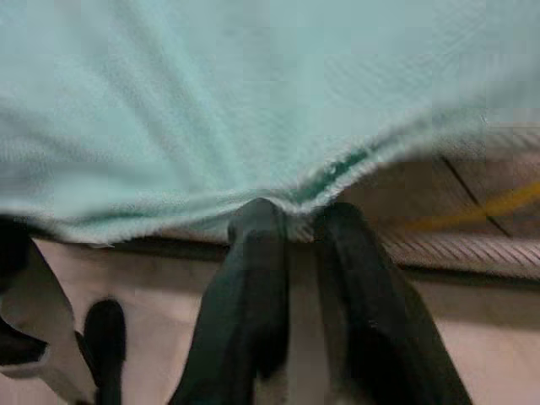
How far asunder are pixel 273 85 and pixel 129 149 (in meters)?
0.05

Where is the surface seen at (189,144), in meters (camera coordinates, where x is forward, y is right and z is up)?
(0.113, -0.026, 0.018)

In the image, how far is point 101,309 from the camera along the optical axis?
578 mm

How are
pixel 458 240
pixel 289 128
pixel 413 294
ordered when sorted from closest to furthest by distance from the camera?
1. pixel 413 294
2. pixel 289 128
3. pixel 458 240

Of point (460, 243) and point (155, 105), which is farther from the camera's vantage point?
point (460, 243)

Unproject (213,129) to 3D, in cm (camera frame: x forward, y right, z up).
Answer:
(11.2, -1.8, 2.3)

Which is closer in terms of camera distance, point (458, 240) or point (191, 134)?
point (191, 134)

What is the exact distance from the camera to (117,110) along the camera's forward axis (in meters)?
0.12

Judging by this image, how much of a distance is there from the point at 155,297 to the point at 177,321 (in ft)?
0.18

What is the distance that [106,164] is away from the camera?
4.58 inches

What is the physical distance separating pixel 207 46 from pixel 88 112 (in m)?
0.05

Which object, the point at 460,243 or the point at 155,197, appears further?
the point at 460,243

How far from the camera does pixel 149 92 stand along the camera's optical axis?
11.8cm

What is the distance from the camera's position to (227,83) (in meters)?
0.11

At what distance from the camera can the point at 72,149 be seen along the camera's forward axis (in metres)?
0.12

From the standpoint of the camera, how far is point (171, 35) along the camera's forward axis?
11.8 centimetres

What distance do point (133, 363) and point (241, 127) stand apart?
0.56m

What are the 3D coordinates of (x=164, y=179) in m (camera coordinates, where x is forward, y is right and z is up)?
(0.113, -0.034, 0.007)

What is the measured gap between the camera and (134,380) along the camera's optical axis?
1.761ft

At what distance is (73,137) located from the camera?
11.8cm

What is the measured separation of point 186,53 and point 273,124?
0.134ft

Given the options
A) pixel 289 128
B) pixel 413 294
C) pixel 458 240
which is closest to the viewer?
pixel 413 294

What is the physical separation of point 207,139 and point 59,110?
5.5cm
